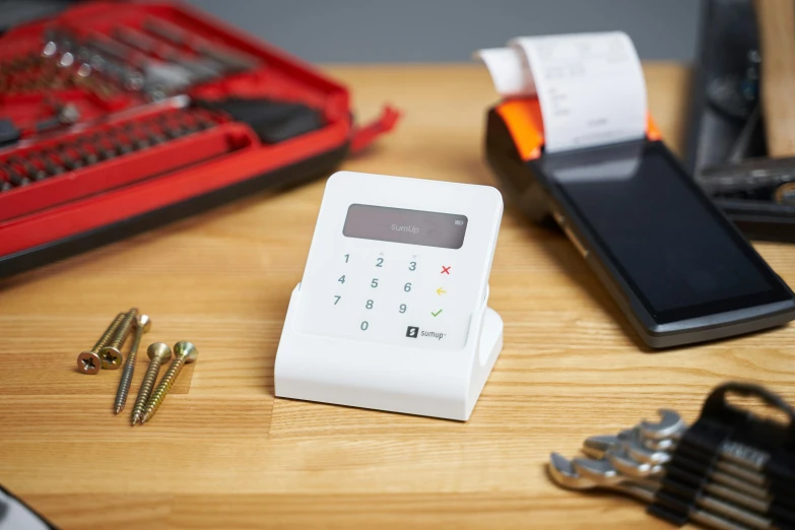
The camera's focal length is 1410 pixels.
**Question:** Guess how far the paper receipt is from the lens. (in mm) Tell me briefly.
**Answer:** The depth is 751 millimeters.

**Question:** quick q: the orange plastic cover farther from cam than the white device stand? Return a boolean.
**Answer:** true

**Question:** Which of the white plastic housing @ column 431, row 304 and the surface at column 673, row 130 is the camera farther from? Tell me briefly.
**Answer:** The more distant is the surface at column 673, row 130.

